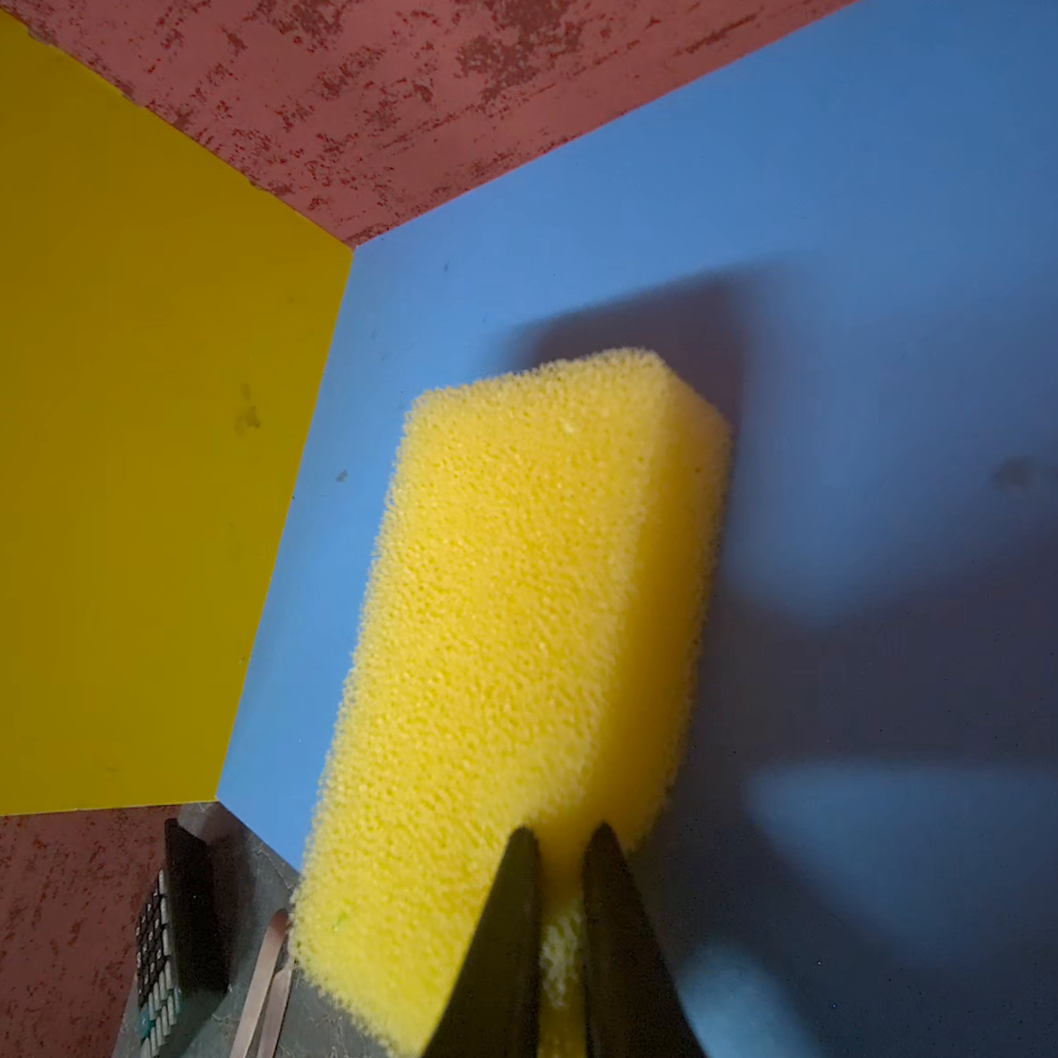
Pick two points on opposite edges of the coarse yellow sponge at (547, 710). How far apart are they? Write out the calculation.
Actual span ≈ 6.6 cm
Edges: (355, 666), (684, 742)
Span in pixels = sqrt((684 - 355)^2 + (742 - 666)^2) = 338 px
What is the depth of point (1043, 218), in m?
0.09
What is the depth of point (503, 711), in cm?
9.7
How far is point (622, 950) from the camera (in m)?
0.07
